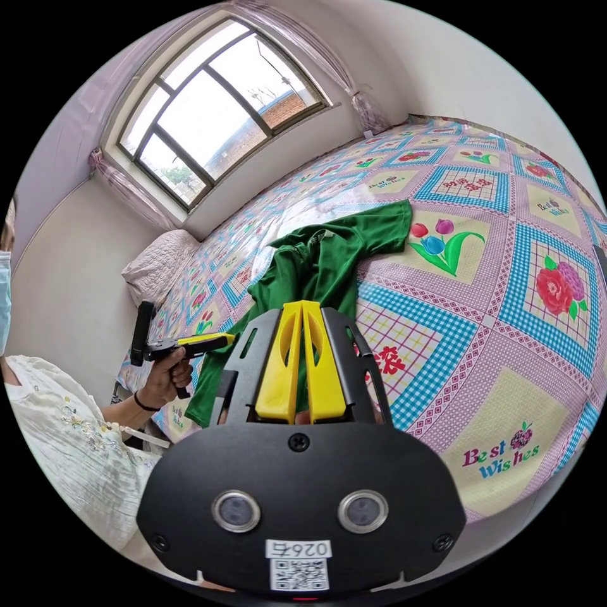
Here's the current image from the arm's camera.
**Question:** Pixel <214, 293> and pixel <176, 320>: distance?
1: 21.9 centimetres
2: 42.0 centimetres
**Answer:** 2

**Question:** the depth at pixel <276, 166>?
1: 138.0 centimetres
2: 64.5 centimetres
**Answer:** 1

**Question:** Pixel <429, 413> closer than 30 centimetres to the lens?
1: Yes
2: No
**Answer:** 1

**Question:** What distance separates pixel <164, 257> from pixel <215, 195>?
1: 91.8 centimetres
2: 136.8 centimetres
**Answer:** 1

